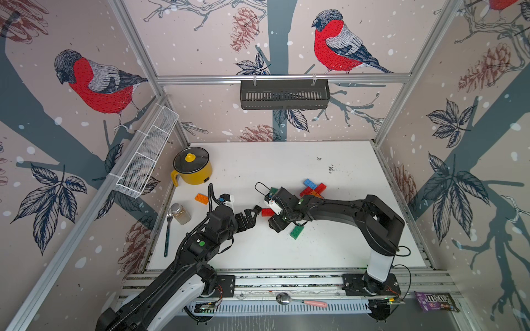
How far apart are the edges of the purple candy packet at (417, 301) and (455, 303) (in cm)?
12.8
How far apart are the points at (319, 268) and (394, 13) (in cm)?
104.3
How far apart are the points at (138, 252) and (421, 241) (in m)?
1.237
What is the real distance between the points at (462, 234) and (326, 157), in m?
0.636
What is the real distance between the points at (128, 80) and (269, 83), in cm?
58.0
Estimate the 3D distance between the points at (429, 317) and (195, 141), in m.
1.347
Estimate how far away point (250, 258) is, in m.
0.820
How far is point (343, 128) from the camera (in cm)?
120.5
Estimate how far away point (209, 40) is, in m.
0.857
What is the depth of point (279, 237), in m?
0.868
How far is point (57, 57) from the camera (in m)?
0.547
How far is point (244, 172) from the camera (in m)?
1.095
